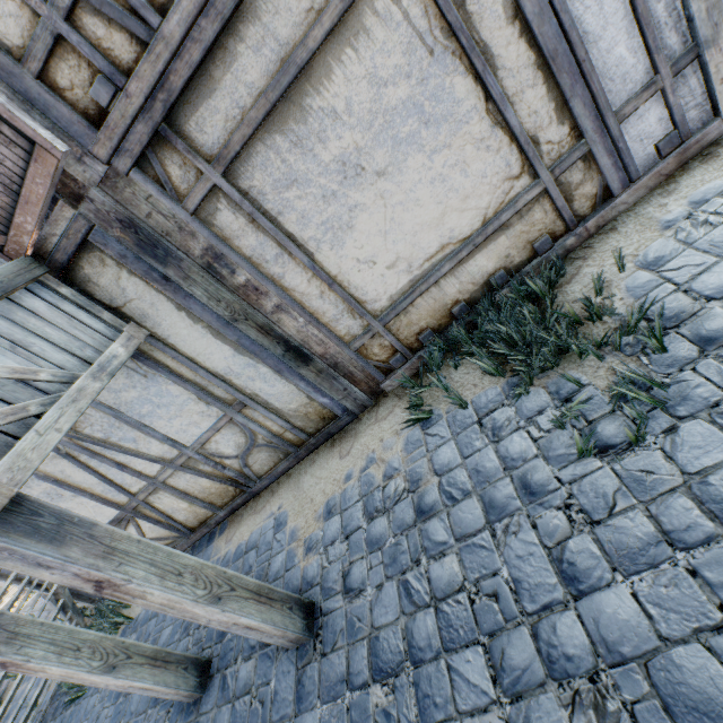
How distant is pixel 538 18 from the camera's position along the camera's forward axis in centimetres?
227

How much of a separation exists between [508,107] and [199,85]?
2.08m

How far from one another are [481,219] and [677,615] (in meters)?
2.66

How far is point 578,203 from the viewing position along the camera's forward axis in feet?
9.68

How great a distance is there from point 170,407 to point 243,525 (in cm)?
173

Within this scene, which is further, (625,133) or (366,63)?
(625,133)

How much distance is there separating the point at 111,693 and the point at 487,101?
7078mm

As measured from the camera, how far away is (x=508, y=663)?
1.74 metres

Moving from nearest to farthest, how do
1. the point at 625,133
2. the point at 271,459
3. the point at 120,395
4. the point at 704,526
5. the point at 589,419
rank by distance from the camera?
the point at 704,526, the point at 589,419, the point at 625,133, the point at 120,395, the point at 271,459

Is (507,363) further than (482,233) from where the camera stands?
No

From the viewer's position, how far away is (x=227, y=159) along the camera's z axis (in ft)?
8.40

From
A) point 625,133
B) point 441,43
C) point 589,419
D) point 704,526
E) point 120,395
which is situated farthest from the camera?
point 120,395

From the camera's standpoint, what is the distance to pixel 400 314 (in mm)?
3381

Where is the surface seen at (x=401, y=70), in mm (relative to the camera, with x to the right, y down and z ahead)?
(265, -1919, 2385)

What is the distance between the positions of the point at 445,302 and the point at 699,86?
228cm

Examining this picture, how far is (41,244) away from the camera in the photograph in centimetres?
275

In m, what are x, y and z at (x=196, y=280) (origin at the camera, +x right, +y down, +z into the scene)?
(-1.37, -0.67, 2.99)

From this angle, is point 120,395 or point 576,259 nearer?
point 576,259

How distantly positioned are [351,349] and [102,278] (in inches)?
85.6

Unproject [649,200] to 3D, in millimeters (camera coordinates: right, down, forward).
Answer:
(2260, -1265, 2842)

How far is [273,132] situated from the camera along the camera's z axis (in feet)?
8.27

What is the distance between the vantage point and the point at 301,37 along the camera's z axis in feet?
7.41

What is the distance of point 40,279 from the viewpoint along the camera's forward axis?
2.69 metres
